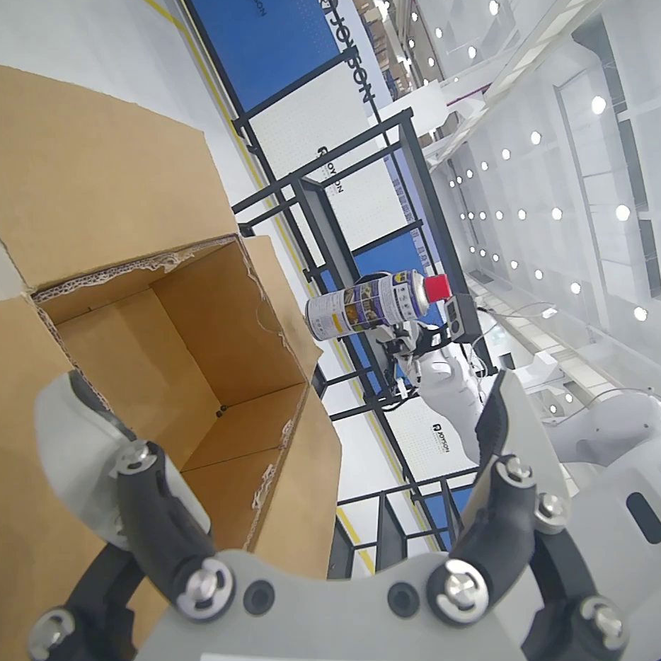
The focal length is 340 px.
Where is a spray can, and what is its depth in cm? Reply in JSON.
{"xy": [379, 299], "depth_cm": 45.1}
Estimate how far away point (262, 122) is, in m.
2.824
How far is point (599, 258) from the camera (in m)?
4.447
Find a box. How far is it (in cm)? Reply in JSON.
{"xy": [106, 204], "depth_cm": 21.9}
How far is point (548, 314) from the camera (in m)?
5.509
